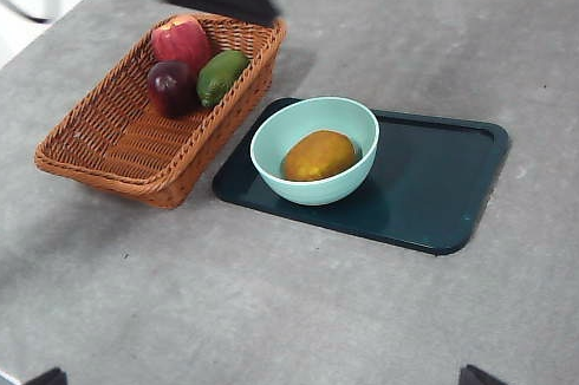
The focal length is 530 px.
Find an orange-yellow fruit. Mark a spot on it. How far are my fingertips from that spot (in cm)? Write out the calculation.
Where the fingertips would meet: pixel (266, 383), depth ≈ 12.3 cm
Orange-yellow fruit: pixel (319, 155), depth ≈ 49.4 cm
Ahead = object depth − fingertip depth = 49.4 − 12.3 = 37.1 cm
Right of the fingertips ≈ 5.2 cm
Down from the fingertips ≈ -12.3 cm
Distance = √(ahead² + right² + down²) = √(37.1² + 5.2² + (-12.3)²) = 39.4 cm
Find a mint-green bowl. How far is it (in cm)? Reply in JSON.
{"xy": [284, 169], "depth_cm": 52.1}
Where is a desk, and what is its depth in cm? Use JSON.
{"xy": [265, 364], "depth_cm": 42.9}
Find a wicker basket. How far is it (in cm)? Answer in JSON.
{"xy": [130, 145], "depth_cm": 63.6}
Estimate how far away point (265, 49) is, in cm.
59.5
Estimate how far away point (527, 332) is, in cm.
39.3
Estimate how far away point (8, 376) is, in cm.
48.5
